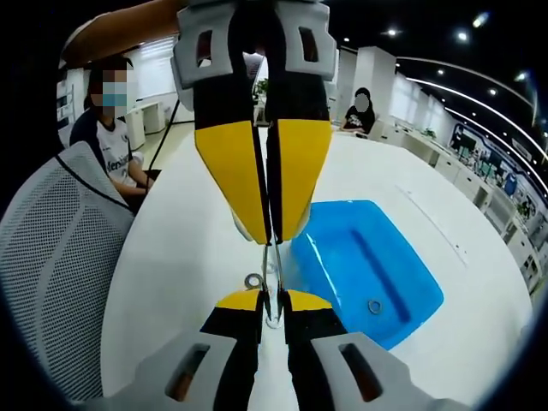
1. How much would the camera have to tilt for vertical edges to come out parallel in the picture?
approximately 37°
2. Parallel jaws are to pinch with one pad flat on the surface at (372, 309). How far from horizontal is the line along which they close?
approximately 90°
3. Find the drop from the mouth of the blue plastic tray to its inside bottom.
approximately 48 millimetres
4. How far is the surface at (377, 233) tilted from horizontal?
approximately 84°
